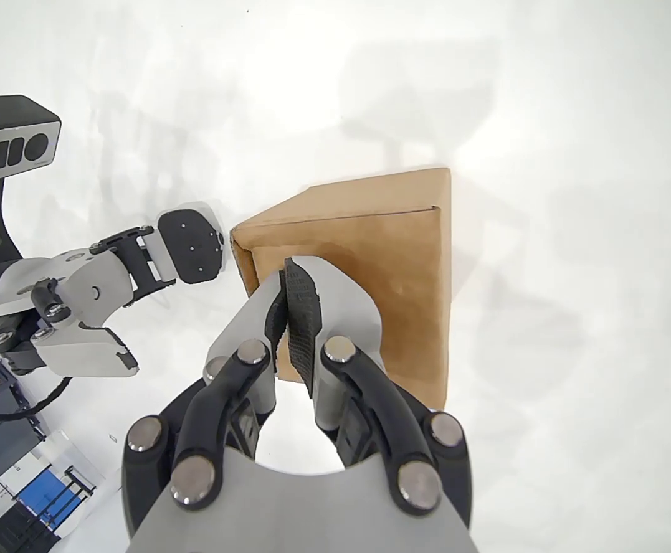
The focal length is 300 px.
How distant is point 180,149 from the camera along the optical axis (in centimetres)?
20.7

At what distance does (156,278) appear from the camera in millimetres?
218

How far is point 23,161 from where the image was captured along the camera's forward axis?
0.153 metres

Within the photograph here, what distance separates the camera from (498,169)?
0.491 ft

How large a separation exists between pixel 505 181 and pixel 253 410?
0.500ft

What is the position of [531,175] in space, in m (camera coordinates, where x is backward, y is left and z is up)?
(-0.146, -0.093, 0.048)

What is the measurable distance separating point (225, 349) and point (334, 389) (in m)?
0.033

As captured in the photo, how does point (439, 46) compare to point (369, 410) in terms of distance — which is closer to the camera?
point (369, 410)

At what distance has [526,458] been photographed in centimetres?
22.3

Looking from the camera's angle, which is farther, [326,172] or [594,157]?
[326,172]

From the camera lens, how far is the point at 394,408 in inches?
2.88

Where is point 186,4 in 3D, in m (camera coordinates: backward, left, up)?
(-0.160, 0.086, 0.159)

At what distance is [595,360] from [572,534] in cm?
18.8

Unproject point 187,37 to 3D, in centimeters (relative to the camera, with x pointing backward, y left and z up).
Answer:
(-16.9, 8.9, 14.4)

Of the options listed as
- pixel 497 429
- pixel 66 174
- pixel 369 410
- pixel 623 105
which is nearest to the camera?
pixel 369 410

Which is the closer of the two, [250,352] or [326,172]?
[250,352]

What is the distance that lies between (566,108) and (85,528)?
611mm

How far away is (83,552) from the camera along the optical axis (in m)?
0.313

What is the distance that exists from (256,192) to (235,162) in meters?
0.023

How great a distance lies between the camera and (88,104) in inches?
8.47

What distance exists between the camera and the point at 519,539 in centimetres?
26.8

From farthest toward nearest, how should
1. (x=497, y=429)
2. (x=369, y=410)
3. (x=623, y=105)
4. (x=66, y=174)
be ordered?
(x=66, y=174) > (x=497, y=429) > (x=623, y=105) > (x=369, y=410)

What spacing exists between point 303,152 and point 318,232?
8.1cm
